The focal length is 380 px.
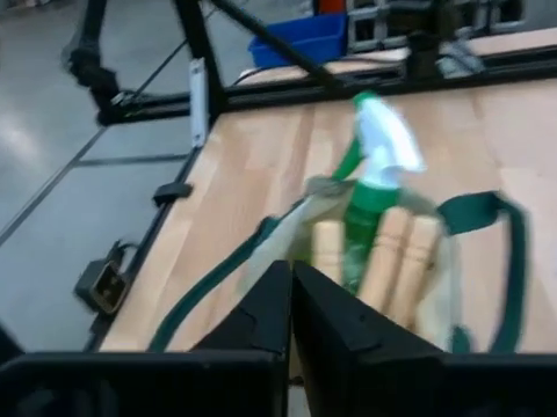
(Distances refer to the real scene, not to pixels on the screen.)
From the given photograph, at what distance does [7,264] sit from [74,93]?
237.2 centimetres

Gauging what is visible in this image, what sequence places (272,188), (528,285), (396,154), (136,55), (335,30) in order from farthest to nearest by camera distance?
(136,55) > (335,30) > (272,188) > (528,285) > (396,154)

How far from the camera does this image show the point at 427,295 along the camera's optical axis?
0.226m

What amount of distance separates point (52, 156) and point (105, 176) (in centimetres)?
72.0

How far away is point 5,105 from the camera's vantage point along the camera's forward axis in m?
3.805

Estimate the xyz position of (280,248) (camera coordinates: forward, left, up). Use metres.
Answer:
(0.246, -0.001, -0.026)

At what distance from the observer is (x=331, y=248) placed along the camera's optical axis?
0.775 ft

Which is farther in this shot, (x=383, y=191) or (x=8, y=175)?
(x=8, y=175)

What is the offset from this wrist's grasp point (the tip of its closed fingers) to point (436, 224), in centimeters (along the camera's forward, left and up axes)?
(12.4, -9.4, 1.0)

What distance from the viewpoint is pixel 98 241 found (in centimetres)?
193.9

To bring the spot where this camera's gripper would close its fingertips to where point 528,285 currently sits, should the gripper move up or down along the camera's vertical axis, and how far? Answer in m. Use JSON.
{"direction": "down", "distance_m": 0.051}

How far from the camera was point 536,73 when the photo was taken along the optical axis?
1.960 ft

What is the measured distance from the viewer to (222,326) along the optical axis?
0.066 m

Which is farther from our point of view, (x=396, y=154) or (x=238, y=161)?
(x=238, y=161)

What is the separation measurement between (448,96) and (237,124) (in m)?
0.356

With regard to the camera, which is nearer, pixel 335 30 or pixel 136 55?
pixel 335 30

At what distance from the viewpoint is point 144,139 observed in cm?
271.4

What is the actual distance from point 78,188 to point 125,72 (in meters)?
1.612

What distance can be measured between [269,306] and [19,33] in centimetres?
615.8

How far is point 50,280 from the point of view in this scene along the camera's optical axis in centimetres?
178.0

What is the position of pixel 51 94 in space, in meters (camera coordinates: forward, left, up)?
(3.785, 2.428, 1.224)

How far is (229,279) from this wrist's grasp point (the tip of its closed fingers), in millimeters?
319

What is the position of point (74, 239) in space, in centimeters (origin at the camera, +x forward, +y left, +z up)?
(199.2, 114.1, -17.2)

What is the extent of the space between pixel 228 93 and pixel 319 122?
220 millimetres

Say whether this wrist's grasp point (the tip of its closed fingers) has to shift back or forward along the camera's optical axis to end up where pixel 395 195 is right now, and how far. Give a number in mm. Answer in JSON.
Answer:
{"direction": "forward", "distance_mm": 144}

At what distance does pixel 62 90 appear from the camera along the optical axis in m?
3.762

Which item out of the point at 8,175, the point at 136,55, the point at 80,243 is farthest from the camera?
the point at 136,55
